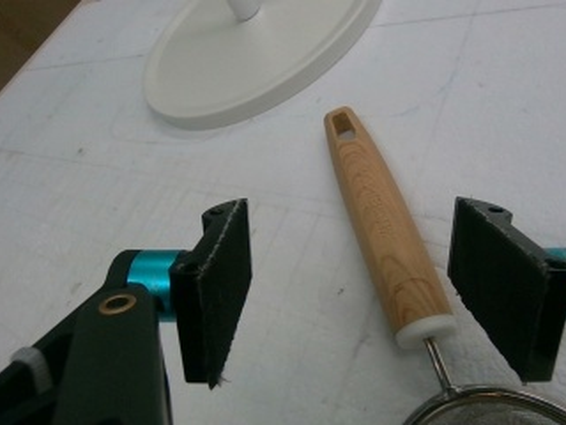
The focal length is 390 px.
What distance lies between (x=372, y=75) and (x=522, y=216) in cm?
11.7

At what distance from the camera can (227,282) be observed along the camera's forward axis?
0.09 metres

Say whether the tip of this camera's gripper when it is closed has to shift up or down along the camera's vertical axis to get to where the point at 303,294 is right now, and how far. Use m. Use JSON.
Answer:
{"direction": "down", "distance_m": 0.029}

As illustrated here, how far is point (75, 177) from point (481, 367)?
31.7 centimetres

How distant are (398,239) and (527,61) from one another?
11.0 cm

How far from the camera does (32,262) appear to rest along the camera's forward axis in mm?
286

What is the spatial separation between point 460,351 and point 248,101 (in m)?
0.18

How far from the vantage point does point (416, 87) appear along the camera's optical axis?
0.19 meters

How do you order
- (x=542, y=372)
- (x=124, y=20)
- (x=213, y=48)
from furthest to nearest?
(x=124, y=20)
(x=213, y=48)
(x=542, y=372)

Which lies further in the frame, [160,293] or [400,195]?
[400,195]

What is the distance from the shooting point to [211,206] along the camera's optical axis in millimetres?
223

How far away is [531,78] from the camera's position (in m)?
0.16

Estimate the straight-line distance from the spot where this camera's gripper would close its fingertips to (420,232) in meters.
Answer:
0.06

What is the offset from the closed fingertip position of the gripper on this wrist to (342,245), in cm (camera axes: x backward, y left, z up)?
(-5.7, -0.9, -0.8)

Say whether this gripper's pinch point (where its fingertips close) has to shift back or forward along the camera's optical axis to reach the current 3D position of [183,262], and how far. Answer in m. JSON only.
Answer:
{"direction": "back", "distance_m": 0.035}

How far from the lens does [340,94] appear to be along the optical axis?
218 mm

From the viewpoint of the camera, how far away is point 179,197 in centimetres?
24.1

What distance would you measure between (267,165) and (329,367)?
0.377ft

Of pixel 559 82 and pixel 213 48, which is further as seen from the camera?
pixel 213 48

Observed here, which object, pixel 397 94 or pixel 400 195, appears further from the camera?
pixel 397 94

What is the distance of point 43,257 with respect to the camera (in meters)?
0.28

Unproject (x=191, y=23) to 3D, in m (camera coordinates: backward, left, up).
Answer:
(-0.339, 0.078, 0.164)

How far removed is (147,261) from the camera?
85 millimetres

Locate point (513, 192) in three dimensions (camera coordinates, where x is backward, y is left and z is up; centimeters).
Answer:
(-14.2, -8.9, 0.8)

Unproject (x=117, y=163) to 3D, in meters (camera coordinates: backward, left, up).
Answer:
(-0.300, 0.124, 0.037)

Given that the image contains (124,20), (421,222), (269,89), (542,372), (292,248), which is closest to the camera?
(542,372)

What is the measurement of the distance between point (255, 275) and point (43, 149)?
0.31m
